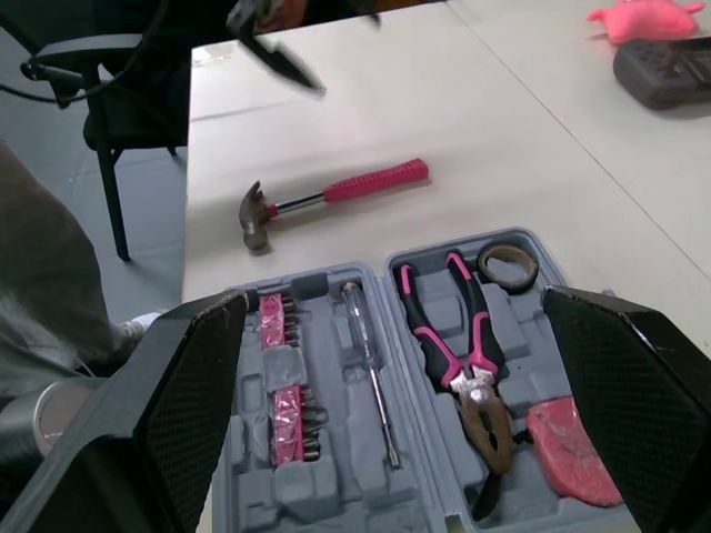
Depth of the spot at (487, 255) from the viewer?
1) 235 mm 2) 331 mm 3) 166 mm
2
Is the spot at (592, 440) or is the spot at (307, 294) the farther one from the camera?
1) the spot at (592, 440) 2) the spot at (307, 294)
2
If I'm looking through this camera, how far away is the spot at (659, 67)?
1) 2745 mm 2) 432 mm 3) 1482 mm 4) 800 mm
2
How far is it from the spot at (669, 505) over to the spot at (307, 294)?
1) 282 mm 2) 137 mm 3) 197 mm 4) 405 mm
1
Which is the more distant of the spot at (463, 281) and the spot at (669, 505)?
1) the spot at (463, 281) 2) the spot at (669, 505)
1
